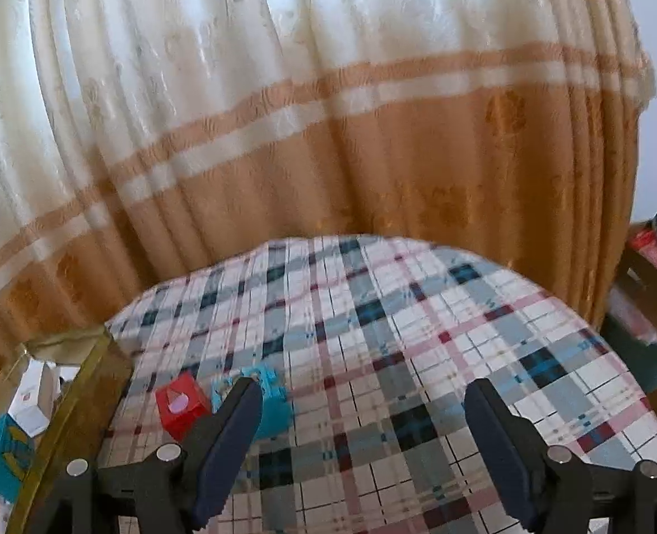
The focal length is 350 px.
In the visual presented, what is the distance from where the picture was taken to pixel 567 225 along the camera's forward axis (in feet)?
1.61

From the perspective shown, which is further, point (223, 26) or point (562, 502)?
point (223, 26)

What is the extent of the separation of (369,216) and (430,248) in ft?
0.61

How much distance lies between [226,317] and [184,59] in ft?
1.06

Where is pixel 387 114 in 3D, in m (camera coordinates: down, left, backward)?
(-0.233, -0.084, -0.479)

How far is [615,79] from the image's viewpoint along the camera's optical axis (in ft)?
1.19

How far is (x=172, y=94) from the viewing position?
364 millimetres

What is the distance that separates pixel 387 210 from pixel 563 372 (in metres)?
0.35

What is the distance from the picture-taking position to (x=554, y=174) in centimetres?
46.3

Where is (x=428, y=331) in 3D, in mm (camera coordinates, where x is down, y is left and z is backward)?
(43, -67, -223)

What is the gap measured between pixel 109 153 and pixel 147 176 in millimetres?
75

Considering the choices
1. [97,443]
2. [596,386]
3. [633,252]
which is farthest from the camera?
[633,252]

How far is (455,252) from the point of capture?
28.7cm

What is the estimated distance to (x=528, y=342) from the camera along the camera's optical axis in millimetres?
180

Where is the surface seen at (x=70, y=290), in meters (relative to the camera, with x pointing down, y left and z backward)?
(0.029, 0.431, -0.453)

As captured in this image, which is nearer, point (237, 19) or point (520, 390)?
point (520, 390)

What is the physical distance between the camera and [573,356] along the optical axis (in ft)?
0.52

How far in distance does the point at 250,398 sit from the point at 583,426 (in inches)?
6.08

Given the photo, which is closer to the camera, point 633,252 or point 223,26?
point 223,26

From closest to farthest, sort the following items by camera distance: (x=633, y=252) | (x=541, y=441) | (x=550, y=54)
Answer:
1. (x=541, y=441)
2. (x=550, y=54)
3. (x=633, y=252)

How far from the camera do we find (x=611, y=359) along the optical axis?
0.14 m

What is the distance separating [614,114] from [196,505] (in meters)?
0.69

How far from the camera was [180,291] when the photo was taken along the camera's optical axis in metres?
0.39
